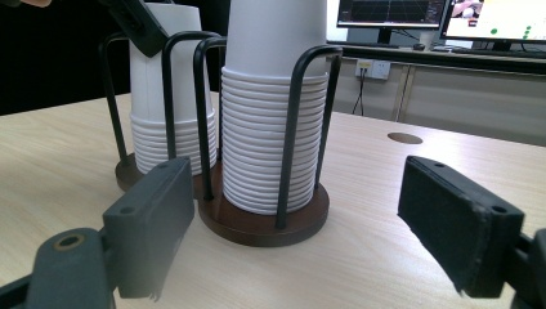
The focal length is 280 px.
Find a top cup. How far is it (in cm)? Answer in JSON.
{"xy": [277, 27], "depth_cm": 15.9}
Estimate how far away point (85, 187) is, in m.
0.248
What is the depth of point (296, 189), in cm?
20.3
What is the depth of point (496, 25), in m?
1.459
